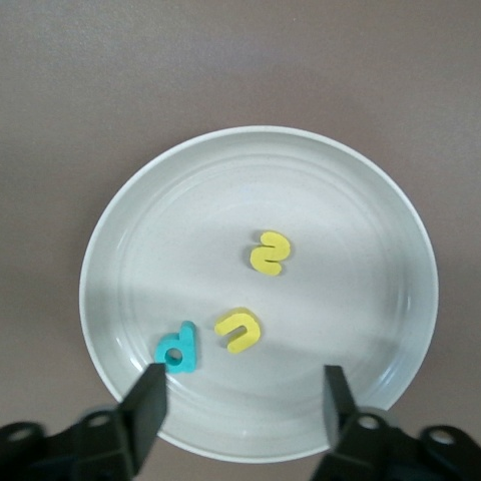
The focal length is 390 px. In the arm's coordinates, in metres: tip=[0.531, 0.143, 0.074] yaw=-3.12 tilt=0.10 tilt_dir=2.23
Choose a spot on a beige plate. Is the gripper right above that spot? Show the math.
Beige plate: at (351, 200)
Spot straight below the gripper: (246, 318)
Offset right in the image ≈ 0.061 m
Offset up in the image ≈ 0.070 m
Image right, in the arm's axes = (cos(yaw), sin(yaw)) = (cos(-3.12), sin(-3.12)) = (-1.000, -0.022)
Image up, in the arm's axes = (-sin(yaw), cos(yaw)) = (0.022, -1.000)
Move = offset right × image right + offset up × image up = 0.061 × (-1.000, -0.022) + 0.070 × (0.022, -1.000) = (-0.059, -0.071) m
Target = tip + move = (0.531, 0.143) + (-0.059, -0.071) = (0.472, 0.072) m
Length of the move = √((-0.059)² + (-0.071)²) = 0.092 m
Lined up (within 0.02 m)? 0.092 ≥ 0.02, so no
